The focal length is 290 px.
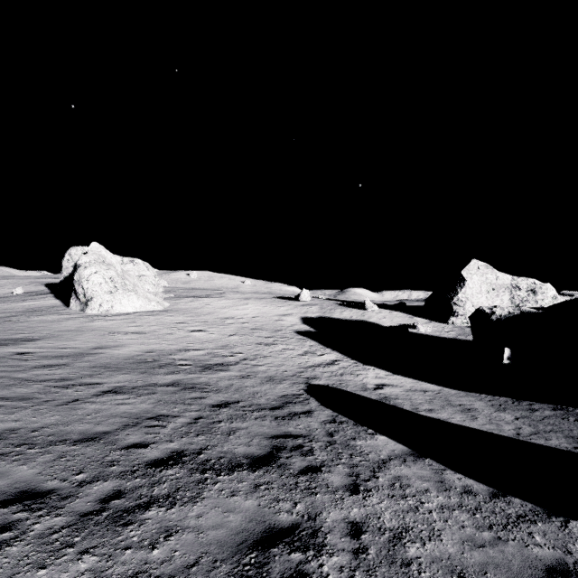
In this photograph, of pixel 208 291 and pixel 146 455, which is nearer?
pixel 146 455

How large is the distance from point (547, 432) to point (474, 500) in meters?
7.41

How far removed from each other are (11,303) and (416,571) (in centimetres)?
4628

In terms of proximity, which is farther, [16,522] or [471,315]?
[471,315]

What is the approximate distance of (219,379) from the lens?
13.6 m

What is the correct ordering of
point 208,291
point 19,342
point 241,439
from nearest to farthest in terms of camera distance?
point 241,439
point 19,342
point 208,291

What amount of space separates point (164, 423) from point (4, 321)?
24710mm

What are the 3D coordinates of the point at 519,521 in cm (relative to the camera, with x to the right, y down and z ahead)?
(432, 436, 541)

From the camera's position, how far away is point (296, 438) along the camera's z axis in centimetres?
834

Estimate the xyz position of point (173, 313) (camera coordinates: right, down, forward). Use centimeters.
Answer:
(-1192, 257, 2992)

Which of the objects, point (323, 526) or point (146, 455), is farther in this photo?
point (146, 455)

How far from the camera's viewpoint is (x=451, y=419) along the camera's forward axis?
11531 mm

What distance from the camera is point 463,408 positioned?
42.8 ft

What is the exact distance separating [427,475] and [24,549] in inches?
297

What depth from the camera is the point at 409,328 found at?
31906 millimetres

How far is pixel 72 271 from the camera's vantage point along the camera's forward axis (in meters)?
38.3

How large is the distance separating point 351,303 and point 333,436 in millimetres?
33873

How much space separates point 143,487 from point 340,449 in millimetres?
4932

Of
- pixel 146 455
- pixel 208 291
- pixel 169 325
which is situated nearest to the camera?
pixel 146 455

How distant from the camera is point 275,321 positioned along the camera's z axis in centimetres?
3105

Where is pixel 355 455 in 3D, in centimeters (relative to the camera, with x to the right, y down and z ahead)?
(176, 441, 764)

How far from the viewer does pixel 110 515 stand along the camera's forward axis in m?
4.50

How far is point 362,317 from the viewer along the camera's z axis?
3459cm
